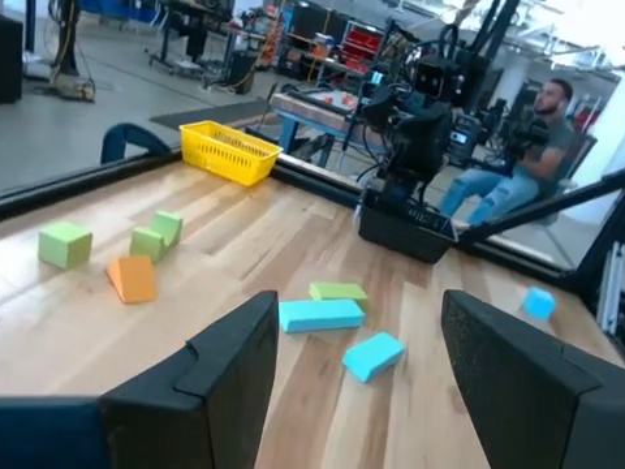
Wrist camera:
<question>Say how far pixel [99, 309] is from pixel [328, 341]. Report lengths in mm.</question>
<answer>201 mm</answer>
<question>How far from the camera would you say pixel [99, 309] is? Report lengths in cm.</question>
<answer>34.7 cm</answer>
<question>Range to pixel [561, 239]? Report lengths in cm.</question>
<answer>374.5 cm</answer>
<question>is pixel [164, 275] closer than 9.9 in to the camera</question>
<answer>no</answer>
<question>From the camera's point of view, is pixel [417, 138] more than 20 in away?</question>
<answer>yes</answer>
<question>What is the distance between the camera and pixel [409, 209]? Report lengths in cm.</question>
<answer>71.0 cm</answer>
